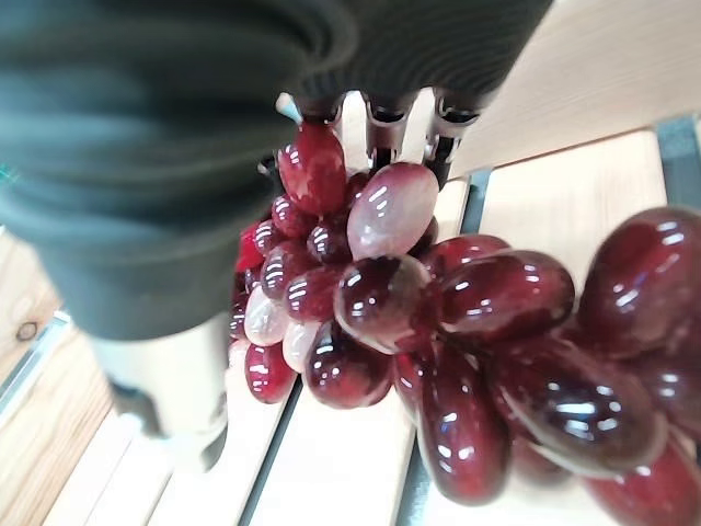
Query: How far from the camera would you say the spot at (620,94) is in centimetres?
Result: 14.7
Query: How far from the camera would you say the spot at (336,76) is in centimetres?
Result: 6.4
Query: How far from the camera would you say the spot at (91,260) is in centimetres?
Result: 5.0
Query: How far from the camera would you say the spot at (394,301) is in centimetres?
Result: 8.7
